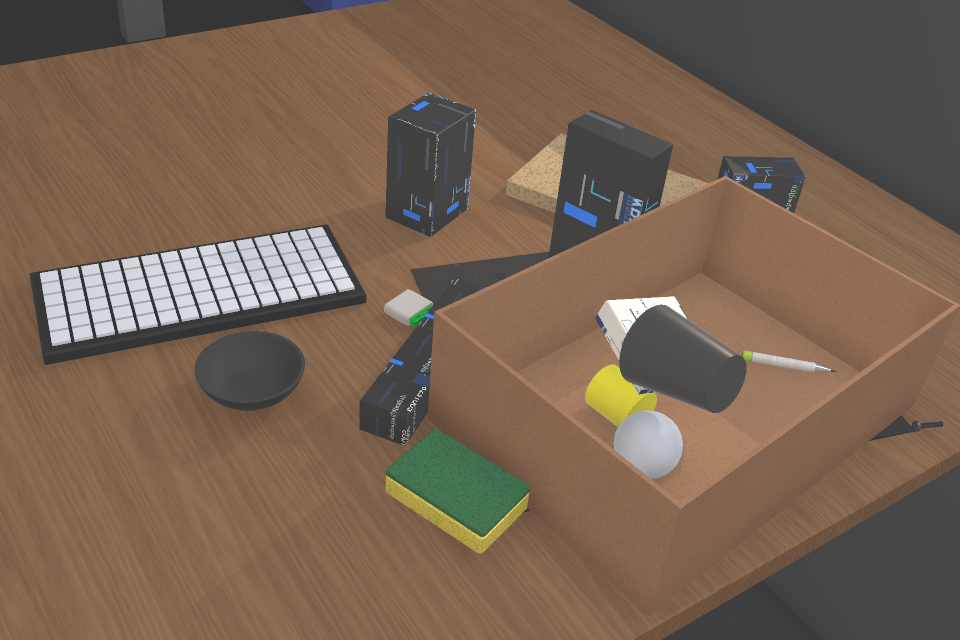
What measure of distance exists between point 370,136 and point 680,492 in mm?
649

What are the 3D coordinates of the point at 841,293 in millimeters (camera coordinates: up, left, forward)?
(25, -345, 982)

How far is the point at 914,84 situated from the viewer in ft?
3.970

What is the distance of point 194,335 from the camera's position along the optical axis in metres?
0.965

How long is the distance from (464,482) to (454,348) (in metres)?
0.107

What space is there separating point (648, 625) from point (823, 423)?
210mm

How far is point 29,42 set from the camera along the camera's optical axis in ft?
10.066

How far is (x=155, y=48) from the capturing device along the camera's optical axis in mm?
1437

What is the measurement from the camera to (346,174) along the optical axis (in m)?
1.216

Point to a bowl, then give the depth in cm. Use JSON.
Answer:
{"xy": [250, 370], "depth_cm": 93.1}

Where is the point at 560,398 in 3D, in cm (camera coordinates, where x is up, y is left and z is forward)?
(-7.1, -7.3, 93.5)

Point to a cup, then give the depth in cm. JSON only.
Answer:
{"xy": [681, 361], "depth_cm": 79.1}

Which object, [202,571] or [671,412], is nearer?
[202,571]

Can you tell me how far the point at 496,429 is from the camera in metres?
0.826

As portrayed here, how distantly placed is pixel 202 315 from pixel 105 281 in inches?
4.45

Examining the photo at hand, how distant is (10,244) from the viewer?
1.057 meters

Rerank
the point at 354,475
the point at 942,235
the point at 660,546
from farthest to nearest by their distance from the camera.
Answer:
the point at 942,235 > the point at 354,475 > the point at 660,546

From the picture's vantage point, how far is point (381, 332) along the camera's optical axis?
994 millimetres

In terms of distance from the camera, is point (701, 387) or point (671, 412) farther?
point (671, 412)
